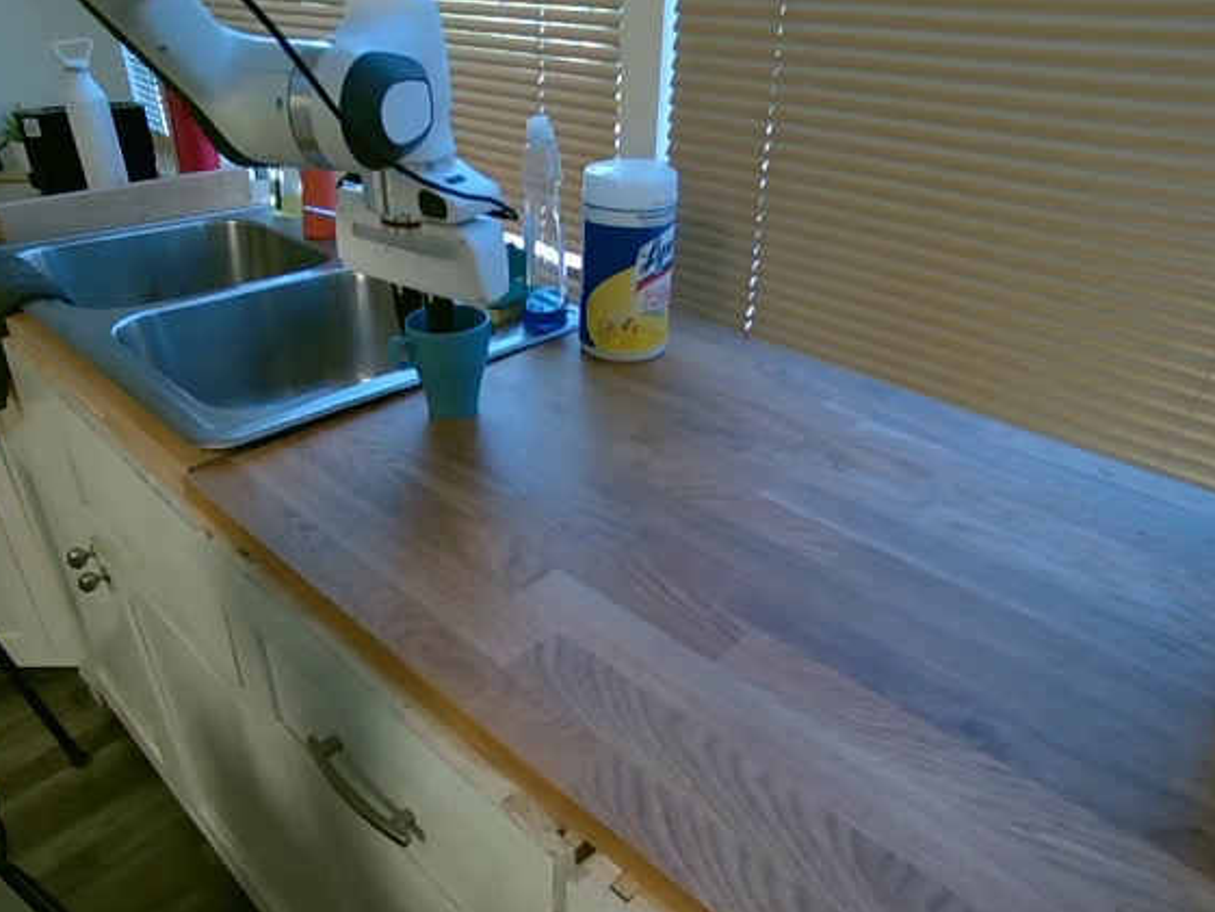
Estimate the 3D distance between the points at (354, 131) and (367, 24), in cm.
9.0
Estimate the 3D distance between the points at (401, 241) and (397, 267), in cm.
2.7
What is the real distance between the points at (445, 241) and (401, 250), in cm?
5.9
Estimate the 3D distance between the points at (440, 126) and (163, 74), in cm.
21.8
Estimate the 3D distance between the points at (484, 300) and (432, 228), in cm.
7.6
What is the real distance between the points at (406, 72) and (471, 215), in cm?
12.6
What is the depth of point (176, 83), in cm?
62.4
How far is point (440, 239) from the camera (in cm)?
76.9
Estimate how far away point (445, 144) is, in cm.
74.1
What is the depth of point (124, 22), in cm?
55.0
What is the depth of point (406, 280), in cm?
81.9
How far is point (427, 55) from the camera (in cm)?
69.2
